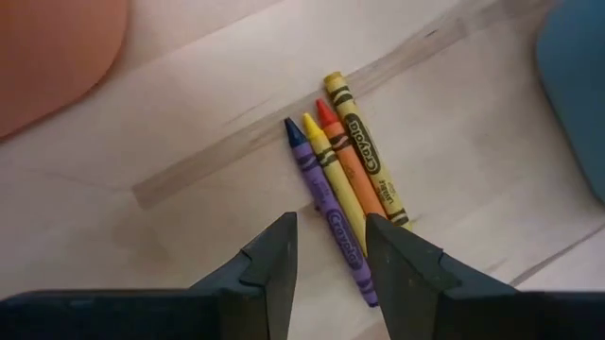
30 cm: is the four-crayon group near (345,178) farther than that from the camera?
Answer:
No.
Estimate depth: the surface at (105,237). Answer in a sentence.
Answer:
I'd estimate 13 cm.
Can you tell how far the surface at (378,123) is from the camera? Tell me briefly.
Answer:
14 cm.
What distance is there between the four-crayon group near (345,178) and the surface at (420,136)? Tell me briefly.
Answer:
Somewhere around 4 cm.
i need the depth for the surface at (420,136)
Answer in a sentence.
Answer:
The surface at (420,136) sits about 15 cm away.
The surface at (52,232) or the surface at (439,96): which one is nearer the camera? Answer in a sentence.
Answer:
The surface at (52,232) sits closer.
